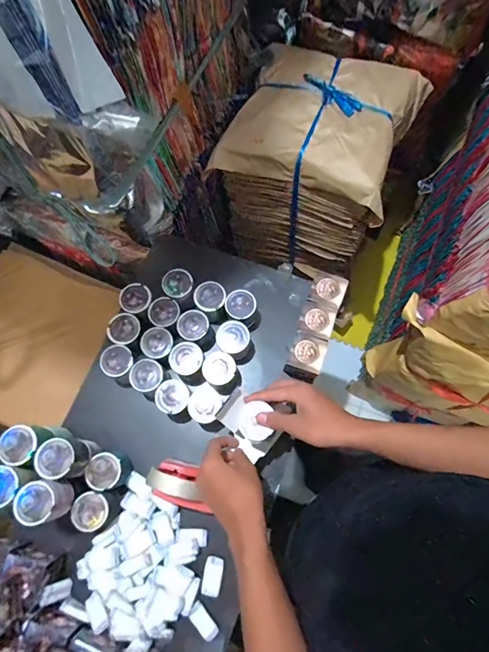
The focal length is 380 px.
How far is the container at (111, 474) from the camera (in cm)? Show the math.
Edge pixels: (84, 470), (133, 470)
Actual span ≈ 8.1 cm
Span in pixels = 133 - 84 = 49 px
Depth = focal length · actual span / span in pixels = 380 · 8.1 / 49 = 62.8 cm
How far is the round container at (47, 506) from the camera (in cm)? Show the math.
Edge pixels: (12, 502), (72, 502)
Actual span ≈ 8.8 cm
Span in pixels = 72 - 12 = 60 px
Depth = focal length · actual span / span in pixels = 380 · 8.8 / 60 = 55.7 cm
